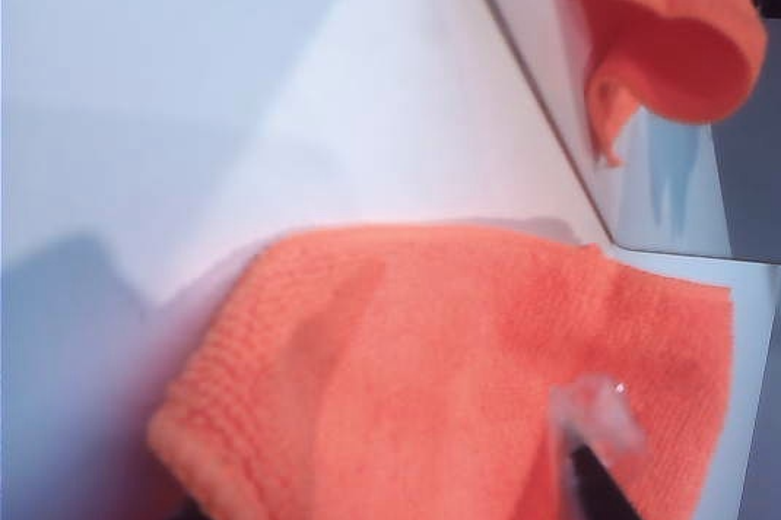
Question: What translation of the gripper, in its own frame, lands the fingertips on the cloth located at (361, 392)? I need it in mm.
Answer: left by 15 millimetres / down by 24 millimetres / forward by 34 millimetres

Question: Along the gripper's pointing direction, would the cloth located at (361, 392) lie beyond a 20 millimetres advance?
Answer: yes

